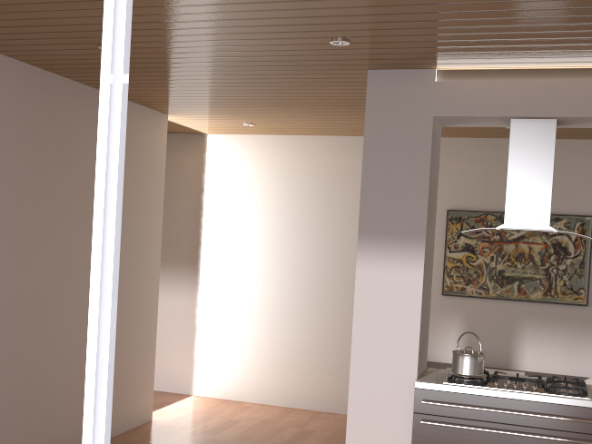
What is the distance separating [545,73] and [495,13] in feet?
3.74

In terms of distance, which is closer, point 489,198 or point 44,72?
point 44,72

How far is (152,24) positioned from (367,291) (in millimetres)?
1935

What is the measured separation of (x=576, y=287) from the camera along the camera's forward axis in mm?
7182

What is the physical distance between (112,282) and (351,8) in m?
2.43

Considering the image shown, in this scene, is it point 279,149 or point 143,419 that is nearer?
point 143,419

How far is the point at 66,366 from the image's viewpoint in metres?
5.71

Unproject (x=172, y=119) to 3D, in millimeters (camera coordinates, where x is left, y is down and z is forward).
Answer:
(1120, -931, 7353)

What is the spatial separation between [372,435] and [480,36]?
233cm

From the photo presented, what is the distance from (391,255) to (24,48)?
8.09 feet

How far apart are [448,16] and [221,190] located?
15.9 ft

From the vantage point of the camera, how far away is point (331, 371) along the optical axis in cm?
782

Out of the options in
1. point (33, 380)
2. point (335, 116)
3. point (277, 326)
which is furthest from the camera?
point (277, 326)

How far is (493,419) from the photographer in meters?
4.45

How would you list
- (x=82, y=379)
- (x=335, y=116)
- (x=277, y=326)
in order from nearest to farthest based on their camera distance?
(x=82, y=379), (x=335, y=116), (x=277, y=326)

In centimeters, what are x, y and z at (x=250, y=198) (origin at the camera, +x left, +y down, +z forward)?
(46, -24, 813)

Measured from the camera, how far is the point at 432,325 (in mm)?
7553

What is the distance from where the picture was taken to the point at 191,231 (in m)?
8.31

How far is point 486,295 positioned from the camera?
741 centimetres

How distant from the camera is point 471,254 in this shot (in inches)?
294

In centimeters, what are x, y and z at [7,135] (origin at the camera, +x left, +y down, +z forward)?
(179, -53, 499)

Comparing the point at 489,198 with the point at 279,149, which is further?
the point at 279,149

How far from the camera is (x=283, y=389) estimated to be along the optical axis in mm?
7958
